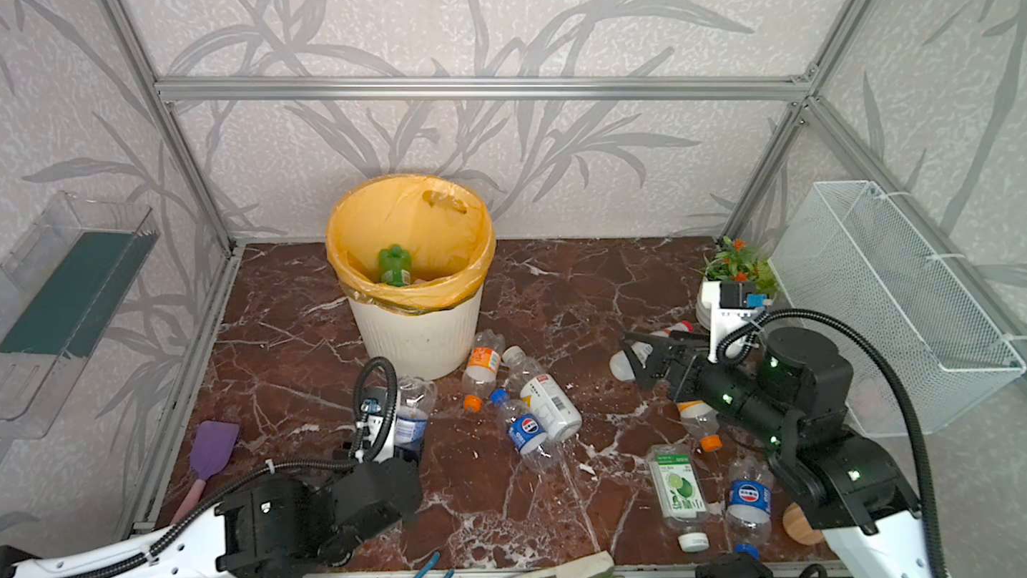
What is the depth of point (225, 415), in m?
0.958
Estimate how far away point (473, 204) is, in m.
0.887
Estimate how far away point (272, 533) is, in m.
0.465
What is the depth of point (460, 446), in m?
0.919
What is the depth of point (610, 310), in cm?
110.6
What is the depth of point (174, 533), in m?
0.462
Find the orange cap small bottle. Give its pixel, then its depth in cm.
(478, 378), 98.4 cm
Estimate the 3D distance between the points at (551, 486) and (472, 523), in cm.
14.6
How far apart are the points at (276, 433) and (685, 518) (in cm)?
68.9
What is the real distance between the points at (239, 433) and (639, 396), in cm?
72.3
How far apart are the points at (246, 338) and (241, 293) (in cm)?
12.5
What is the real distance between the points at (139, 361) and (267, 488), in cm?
61.6
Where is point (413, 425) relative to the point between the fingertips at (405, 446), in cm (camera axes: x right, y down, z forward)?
1.3, -4.1, -4.6
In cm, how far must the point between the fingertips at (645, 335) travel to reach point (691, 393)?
10.4
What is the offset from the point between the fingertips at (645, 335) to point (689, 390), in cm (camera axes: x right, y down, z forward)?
1.7, 5.5, -8.8
